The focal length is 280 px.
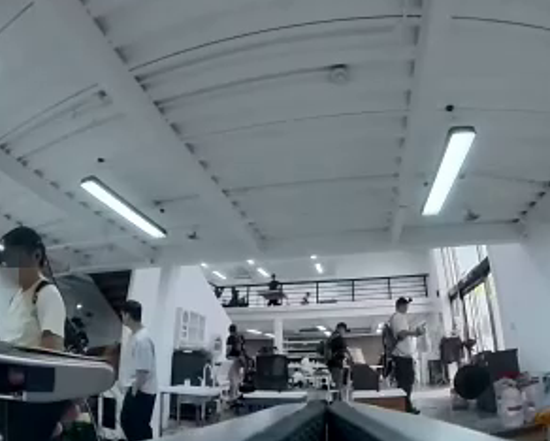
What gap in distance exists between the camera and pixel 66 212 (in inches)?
144.43

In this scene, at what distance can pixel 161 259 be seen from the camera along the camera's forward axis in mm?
4640

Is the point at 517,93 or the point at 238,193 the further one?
the point at 238,193

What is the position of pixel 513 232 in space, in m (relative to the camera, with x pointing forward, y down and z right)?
(3.194, 0.077, 3.406)

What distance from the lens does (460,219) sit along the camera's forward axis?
10.968ft

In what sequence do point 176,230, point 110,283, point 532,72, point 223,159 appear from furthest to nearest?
point 110,283
point 176,230
point 223,159
point 532,72

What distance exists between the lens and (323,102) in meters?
2.023

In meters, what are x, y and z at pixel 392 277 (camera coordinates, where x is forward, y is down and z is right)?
(6.176, 1.334, 2.776)

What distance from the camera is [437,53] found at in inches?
54.64

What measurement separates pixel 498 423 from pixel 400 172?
130.18 inches

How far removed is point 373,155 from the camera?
2474 mm

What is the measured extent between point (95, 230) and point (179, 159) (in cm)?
261.9

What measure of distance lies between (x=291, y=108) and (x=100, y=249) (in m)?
4.542

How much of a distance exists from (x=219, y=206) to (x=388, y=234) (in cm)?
232.3

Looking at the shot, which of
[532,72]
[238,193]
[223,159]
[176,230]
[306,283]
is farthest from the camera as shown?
[306,283]

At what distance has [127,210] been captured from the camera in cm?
290.6

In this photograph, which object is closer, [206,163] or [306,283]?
[206,163]

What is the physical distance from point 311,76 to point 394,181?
1.512 m

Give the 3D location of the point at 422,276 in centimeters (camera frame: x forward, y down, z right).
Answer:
(604.0, 128.4, 352.5)

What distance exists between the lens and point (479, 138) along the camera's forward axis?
206.3 centimetres

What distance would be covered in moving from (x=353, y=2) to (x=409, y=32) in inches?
15.28

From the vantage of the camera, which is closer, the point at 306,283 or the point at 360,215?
the point at 360,215

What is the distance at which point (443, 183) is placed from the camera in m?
2.153
